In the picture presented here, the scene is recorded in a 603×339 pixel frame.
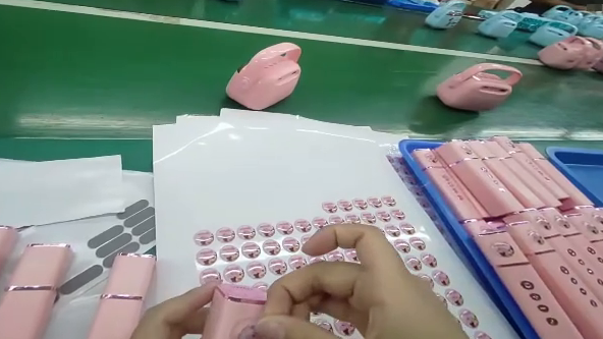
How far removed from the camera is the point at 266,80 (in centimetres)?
39.7

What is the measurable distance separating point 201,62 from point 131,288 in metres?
1.340

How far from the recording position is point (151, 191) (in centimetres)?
31.5

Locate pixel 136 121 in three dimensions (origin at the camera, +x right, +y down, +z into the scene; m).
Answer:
(-0.213, -0.079, 0.375)

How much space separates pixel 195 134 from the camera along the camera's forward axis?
1.232 ft

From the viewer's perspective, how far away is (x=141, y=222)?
0.978ft

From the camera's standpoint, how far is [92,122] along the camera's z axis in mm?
336

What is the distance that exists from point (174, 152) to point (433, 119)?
57.4cm

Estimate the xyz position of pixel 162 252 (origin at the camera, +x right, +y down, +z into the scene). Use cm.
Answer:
(-12.1, 9.3, 28.9)

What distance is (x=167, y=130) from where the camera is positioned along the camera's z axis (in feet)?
1.205

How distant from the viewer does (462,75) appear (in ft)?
1.949

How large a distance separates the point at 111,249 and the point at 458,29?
1497 millimetres

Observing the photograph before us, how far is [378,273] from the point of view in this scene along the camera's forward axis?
0.167 metres

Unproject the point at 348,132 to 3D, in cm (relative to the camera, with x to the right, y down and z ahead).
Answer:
(6.8, -7.5, 48.4)

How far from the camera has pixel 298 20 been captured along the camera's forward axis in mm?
1021
